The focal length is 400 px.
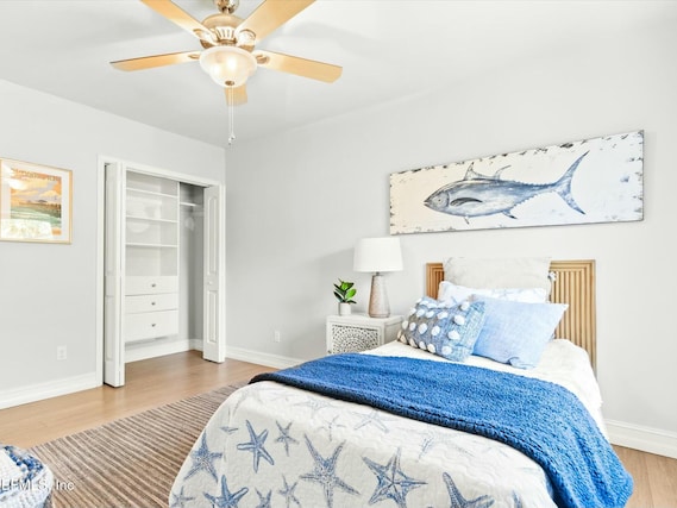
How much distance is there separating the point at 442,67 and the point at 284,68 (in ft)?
4.31

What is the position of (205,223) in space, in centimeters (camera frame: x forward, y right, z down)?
(477, -160, -37)

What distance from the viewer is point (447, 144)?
327 cm

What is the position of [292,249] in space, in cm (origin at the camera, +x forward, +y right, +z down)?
(425, -50, -5)

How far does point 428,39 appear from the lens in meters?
2.61

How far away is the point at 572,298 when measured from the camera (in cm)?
275

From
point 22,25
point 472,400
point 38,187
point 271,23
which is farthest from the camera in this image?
point 38,187

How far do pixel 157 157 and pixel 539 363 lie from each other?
12.9 ft

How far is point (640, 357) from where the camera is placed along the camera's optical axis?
2.55 metres

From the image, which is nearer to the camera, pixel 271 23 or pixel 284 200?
pixel 271 23

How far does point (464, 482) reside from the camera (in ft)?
3.41

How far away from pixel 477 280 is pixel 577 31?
5.57ft

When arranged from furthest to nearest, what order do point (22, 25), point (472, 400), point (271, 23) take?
point (22, 25), point (271, 23), point (472, 400)

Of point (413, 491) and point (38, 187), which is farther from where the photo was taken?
point (38, 187)

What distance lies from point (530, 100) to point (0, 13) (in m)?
3.38

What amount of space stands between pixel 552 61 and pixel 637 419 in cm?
239

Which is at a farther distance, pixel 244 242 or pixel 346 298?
pixel 244 242

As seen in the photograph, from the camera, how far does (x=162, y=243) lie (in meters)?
5.04

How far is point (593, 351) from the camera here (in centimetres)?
268

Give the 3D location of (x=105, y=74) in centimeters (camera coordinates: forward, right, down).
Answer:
(299, -177, -136)

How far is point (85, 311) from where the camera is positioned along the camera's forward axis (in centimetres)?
356

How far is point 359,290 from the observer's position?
375 cm

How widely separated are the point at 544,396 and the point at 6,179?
388 cm
